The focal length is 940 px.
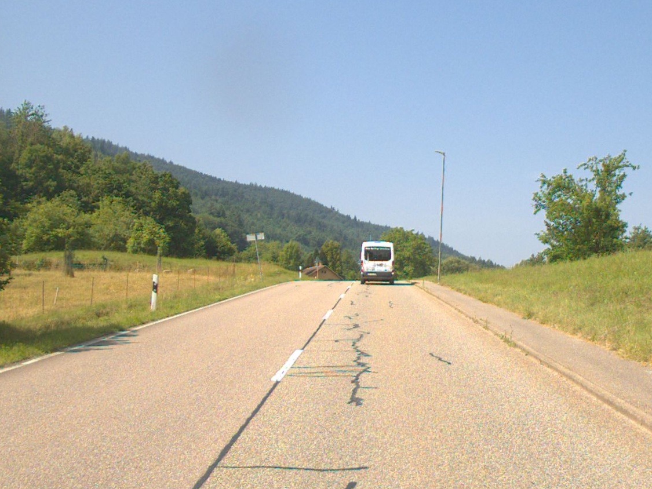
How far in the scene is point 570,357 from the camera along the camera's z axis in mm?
13801

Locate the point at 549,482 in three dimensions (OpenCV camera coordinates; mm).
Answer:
(1589, 1623, 6548)

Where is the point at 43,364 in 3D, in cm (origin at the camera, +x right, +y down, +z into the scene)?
(-418, 169, 1429)

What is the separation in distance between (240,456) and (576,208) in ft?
162

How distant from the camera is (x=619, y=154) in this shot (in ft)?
172

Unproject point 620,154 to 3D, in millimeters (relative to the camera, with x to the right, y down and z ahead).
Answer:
(16903, -4898, 52519)

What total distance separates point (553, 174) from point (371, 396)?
146ft

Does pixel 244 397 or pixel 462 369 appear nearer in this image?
pixel 244 397

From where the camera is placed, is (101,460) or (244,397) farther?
(244,397)

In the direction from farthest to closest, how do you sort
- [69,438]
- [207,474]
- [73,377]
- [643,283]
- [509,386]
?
1. [643,283]
2. [73,377]
3. [509,386]
4. [69,438]
5. [207,474]

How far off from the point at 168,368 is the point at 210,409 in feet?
12.5

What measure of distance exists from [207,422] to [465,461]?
2.96m

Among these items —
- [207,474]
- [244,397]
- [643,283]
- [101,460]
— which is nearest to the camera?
[207,474]

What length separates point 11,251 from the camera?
706 inches

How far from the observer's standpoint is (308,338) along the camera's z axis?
1866cm

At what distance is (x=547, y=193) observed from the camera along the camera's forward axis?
175ft

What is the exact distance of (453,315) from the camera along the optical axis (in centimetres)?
2554

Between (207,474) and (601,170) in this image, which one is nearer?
(207,474)

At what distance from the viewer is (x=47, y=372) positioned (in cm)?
1320

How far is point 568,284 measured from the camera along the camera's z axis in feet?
86.1

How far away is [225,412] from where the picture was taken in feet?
31.8

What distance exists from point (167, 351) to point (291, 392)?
5385 millimetres

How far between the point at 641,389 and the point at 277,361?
5.99m
